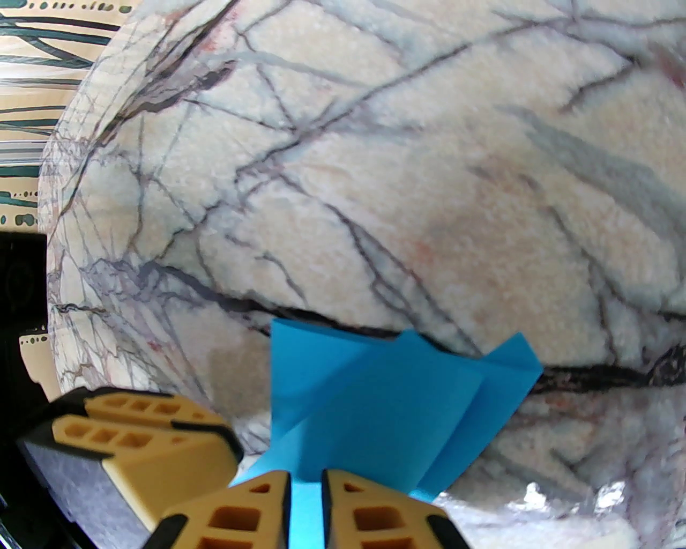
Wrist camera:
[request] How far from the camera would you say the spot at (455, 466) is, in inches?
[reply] 3.2
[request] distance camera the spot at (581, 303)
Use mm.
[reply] 62
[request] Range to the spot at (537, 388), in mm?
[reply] 70
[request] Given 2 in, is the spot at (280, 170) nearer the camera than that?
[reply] no
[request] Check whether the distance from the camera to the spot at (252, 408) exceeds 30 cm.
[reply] no
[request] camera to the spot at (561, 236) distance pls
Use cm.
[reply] 6.4
